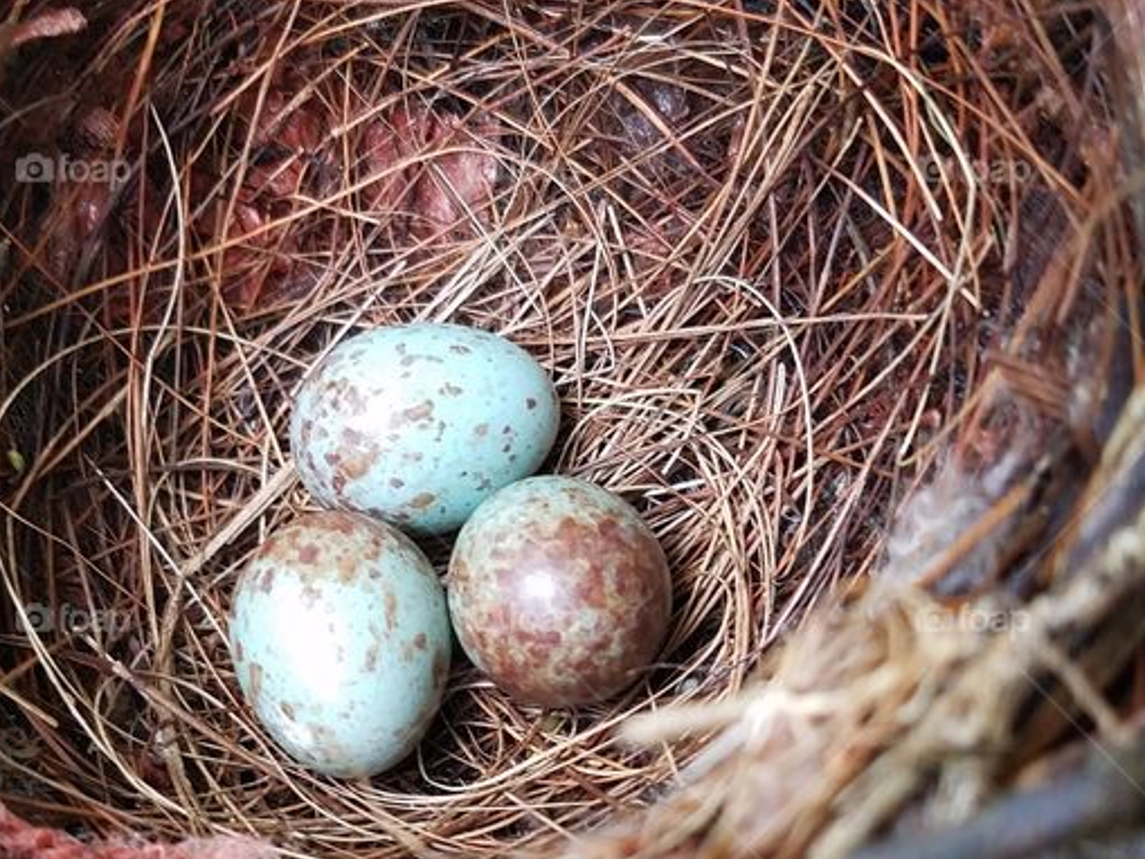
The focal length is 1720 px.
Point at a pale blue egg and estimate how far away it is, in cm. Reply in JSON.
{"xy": [340, 642], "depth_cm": 15.8}
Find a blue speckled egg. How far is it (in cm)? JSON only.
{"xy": [421, 423], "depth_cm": 16.7}
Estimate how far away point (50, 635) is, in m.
0.166
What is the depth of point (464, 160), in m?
0.184
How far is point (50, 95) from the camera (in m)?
0.166
